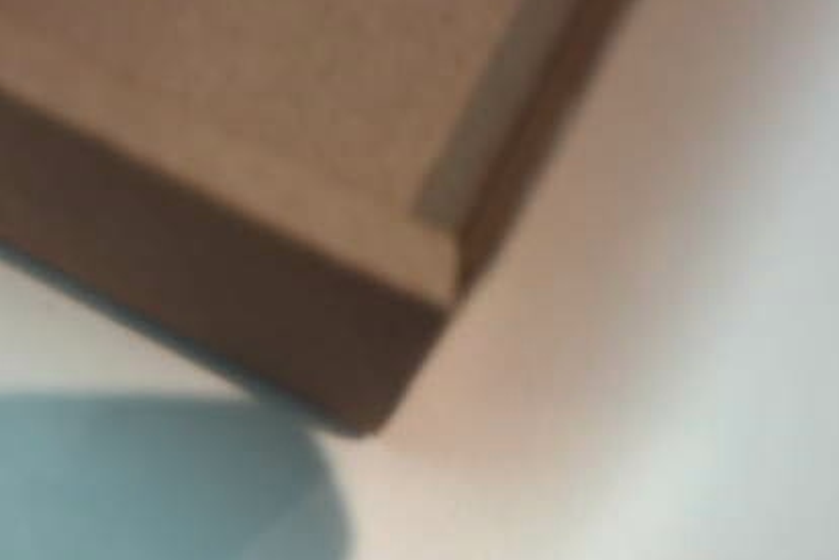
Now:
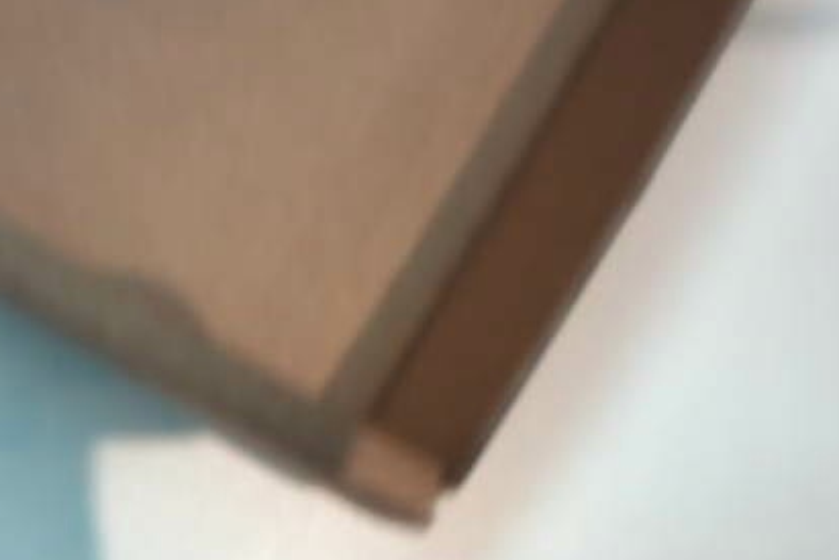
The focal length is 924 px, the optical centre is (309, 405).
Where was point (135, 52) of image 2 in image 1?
[132, 1]
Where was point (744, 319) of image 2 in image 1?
out of view
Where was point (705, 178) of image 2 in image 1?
[795, 89]
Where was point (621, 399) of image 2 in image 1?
[722, 345]
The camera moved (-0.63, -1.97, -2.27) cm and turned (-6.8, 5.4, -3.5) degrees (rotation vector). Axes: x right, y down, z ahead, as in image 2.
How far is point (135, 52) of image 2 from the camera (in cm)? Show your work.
Match in image 1: (132, 1)
Lens distortion: small
Without the rotation = (132, 1) rotated by (6.8, -5.4, 3.5) degrees = (56, -163)
Shift in y = -163 - 52 = -215 px
Pixels from centre = -163 - 405 = -568 px
Depth = (focal length * move down - pixels from centre * move ahead) / shift = (924 * (-1.97) - (-568) * (-2.27)) / (-215) = (-1820.28 - 1289.36) / (-215) = -3109.64 / (-215) = 14.5 cm
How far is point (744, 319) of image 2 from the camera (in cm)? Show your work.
Match in image 1: out of view, so can't triangulate
Estimated depth: about 15.7 cm
